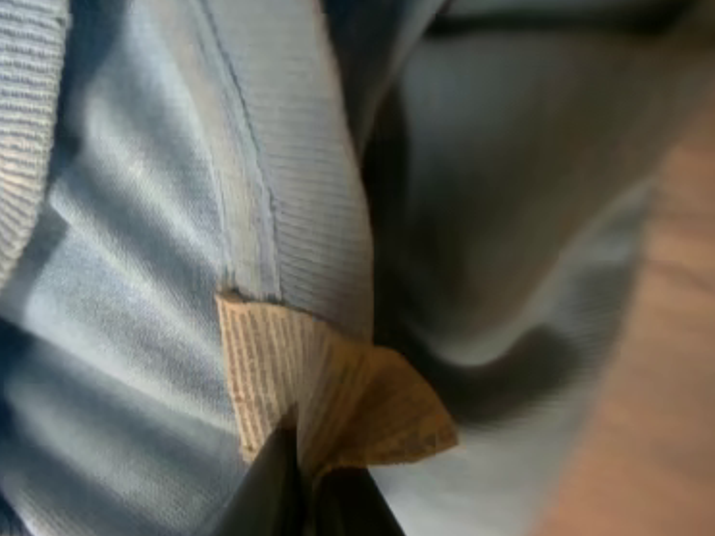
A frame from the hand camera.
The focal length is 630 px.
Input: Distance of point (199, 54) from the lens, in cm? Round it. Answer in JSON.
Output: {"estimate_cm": 10}
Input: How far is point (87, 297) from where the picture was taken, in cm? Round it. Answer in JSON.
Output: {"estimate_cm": 14}
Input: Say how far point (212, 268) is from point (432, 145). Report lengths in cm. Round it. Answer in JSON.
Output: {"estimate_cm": 5}
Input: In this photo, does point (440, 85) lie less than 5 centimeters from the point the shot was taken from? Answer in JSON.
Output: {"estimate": false}
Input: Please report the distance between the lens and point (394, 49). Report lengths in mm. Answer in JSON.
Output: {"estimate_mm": 93}
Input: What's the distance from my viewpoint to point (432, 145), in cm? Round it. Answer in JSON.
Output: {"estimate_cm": 10}
